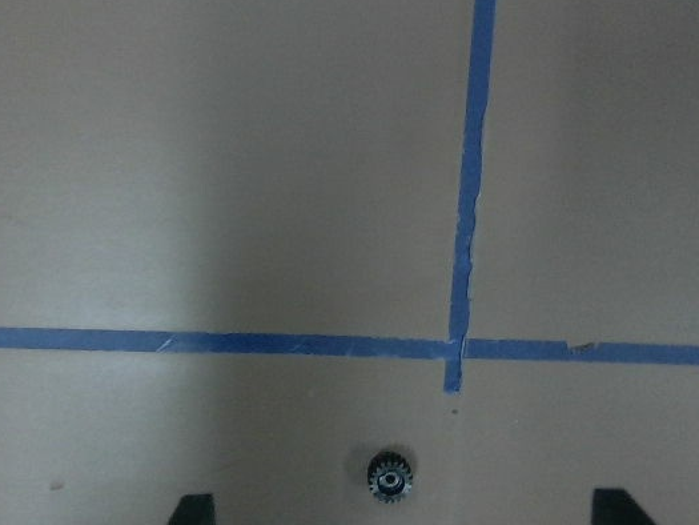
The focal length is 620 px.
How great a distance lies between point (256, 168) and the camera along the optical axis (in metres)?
0.277

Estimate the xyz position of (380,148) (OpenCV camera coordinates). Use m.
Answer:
(0.014, -0.051, 0.278)

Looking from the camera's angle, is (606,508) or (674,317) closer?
(606,508)

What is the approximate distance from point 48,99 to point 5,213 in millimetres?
54

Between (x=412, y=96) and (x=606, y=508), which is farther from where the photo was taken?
(x=412, y=96)

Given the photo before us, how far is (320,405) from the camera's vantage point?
0.957 ft

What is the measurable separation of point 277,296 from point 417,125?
0.100 m

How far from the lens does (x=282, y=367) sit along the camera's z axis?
289 millimetres

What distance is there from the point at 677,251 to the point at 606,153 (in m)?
0.058

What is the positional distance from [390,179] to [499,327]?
8.7 centimetres

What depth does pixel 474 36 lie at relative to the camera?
0.899ft

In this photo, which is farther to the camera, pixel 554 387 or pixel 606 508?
pixel 554 387

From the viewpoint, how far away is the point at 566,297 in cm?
29.1

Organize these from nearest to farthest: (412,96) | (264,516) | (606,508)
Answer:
(606,508) → (412,96) → (264,516)

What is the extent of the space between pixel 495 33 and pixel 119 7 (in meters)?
0.163

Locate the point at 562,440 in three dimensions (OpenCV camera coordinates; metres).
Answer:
(0.105, 0.087, 0.300)

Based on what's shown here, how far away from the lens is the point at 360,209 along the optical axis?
0.281 metres

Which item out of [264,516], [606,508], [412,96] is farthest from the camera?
[264,516]

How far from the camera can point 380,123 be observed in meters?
0.277

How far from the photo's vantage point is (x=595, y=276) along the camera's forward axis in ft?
0.952

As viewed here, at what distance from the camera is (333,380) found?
29.0 centimetres

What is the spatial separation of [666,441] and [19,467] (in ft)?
1.030

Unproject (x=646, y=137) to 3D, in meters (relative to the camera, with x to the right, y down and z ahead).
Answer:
(0.136, -0.057, 0.283)
